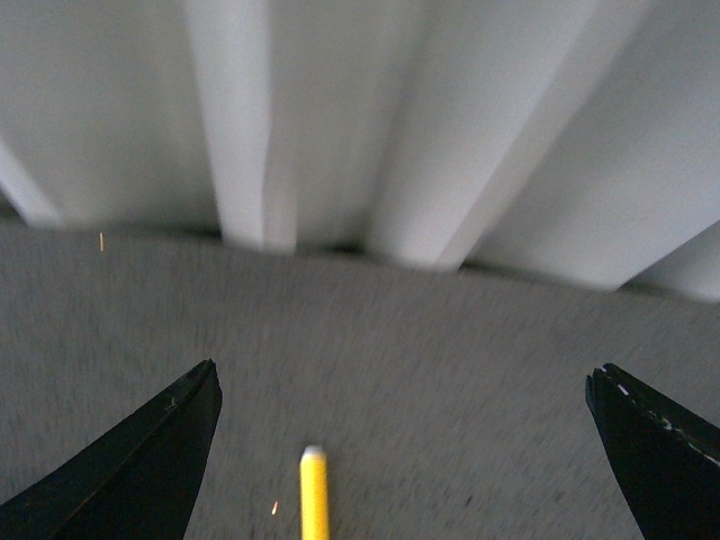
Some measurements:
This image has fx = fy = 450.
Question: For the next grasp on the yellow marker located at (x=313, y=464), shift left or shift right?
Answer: left

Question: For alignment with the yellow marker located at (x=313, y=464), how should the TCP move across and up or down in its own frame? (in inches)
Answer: 1.5 in left, 7.3 in down

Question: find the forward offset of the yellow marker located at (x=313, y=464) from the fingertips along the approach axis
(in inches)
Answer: roughly 4.6 in

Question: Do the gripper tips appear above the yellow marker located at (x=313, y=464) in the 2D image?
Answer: yes

